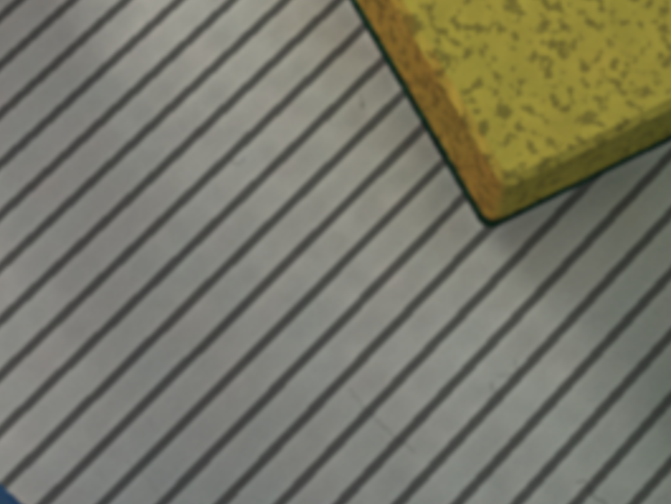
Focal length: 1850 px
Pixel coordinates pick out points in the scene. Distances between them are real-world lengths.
point x=444, y=3 distance from point x=515, y=41: 21 mm
point x=629, y=3 distance to camera: 488 mm
Euclidean distance point x=495, y=188 to point x=629, y=3: 61 mm
camera depth of point x=515, y=41: 482 mm
